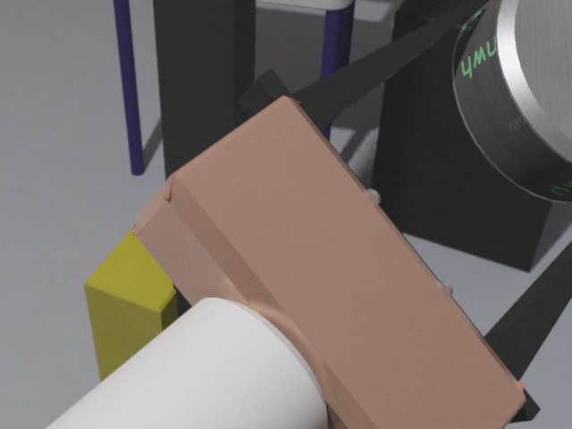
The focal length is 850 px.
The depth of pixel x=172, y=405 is 0.20 m.
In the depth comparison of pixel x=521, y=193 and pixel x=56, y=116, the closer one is pixel x=521, y=193.
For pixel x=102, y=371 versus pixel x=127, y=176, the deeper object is pixel x=127, y=176.
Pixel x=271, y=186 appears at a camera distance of 0.23 m.
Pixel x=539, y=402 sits 1.39 m from the camera.
